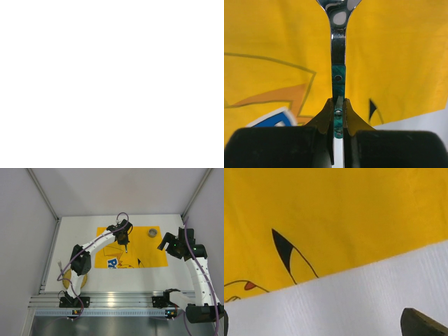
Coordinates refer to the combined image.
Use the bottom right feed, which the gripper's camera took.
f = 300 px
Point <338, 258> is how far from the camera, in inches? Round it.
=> It's 15 inches away.
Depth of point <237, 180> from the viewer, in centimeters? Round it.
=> Close to 39 centimeters.
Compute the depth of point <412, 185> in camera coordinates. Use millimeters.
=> Maybe 331 millimeters.
